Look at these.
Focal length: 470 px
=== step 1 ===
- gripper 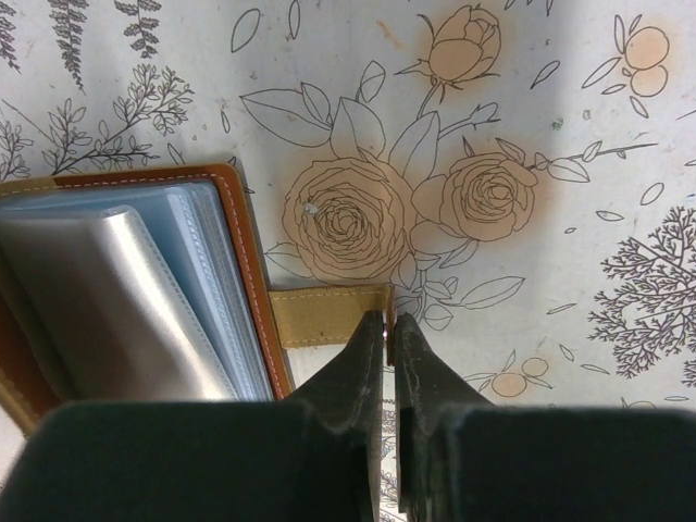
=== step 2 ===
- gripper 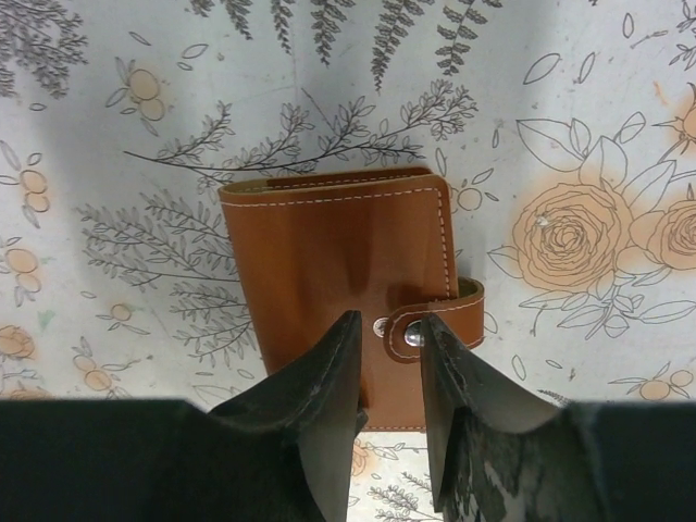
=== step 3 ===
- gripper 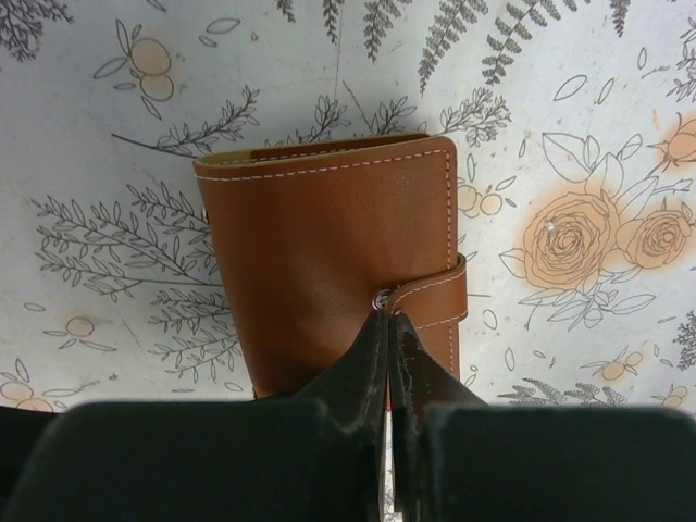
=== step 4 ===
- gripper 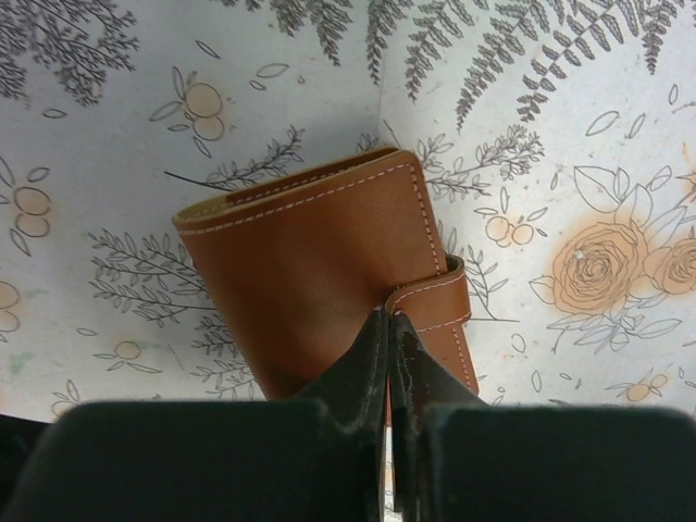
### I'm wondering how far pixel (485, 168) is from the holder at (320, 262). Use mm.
64

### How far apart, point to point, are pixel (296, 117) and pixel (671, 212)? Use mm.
143

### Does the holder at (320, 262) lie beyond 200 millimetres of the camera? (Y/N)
N.

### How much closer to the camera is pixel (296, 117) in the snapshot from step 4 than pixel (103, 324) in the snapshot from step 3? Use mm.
25

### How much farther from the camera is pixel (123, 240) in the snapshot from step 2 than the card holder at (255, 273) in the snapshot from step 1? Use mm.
39

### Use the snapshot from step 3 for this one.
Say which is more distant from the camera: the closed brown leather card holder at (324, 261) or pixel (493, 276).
pixel (493, 276)

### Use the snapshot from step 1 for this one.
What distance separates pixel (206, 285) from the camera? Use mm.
146

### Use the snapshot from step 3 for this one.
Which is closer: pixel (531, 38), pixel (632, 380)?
pixel (531, 38)

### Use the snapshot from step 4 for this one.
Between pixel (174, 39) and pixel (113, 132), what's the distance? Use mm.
32

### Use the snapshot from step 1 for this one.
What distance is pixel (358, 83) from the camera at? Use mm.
123

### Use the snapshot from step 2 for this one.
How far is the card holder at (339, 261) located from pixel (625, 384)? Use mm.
126

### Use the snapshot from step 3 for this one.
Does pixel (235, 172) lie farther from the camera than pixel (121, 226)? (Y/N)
N.

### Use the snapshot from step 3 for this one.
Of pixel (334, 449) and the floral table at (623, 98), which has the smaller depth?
pixel (334, 449)

